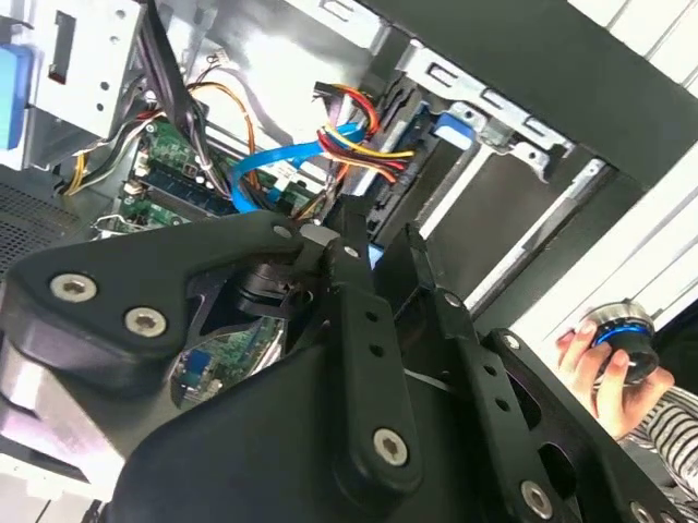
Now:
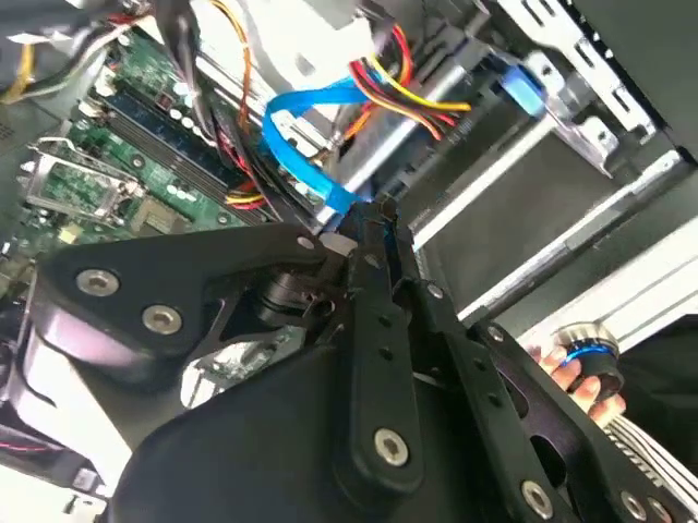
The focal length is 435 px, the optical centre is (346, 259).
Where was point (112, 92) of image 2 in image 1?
[147, 171]
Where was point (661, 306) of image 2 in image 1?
[690, 278]
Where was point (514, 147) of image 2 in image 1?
[461, 176]
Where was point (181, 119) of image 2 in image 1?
[205, 182]
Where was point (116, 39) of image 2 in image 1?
[144, 129]
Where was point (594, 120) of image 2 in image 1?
[523, 144]
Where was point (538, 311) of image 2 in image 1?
[513, 309]
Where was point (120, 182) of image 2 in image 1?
hidden
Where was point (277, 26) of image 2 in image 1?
[271, 91]
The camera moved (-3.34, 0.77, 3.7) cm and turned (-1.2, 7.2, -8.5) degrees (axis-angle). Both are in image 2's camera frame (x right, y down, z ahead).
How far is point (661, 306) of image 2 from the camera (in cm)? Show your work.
Match in image 1: (690, 278)
Lens distortion: small
Corrected for the turn = (690, 278) rotated by (1.2, -7.2, 8.5) degrees = (603, 310)
Disparity in x = 603 − 661 = -58 px
Pixels from centre = 603 − 346 = 257 px
Depth = (focal length × move right − pixels from centre × move ahead) ÷ disparity = (435 × (-3.34) − 257 × 3.7) ÷ (-58) = (-1452.9 − 950.9) ÷ (-58) = -2403.8 ÷ (-58) = 41.4 cm
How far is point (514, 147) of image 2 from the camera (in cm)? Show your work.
Match in image 1: (461, 176)
Lens distortion: small
Corrected for the turn = (461, 176) rotated by (1.2, -7.2, 8.5) degrees = (416, 182)
Disparity in x = 416 − 514 = -98 px
Pixels from centre = 416 − 346 = 70 px
Depth = (focal length × move right − pixels from centre × move ahead) ÷ disparity = (435 × (-3.34) − 70 × 3.7) ÷ (-98) = (-1452.9 − 259) ÷ (-98) = -1711.9 ÷ (-98) = 17.5 cm
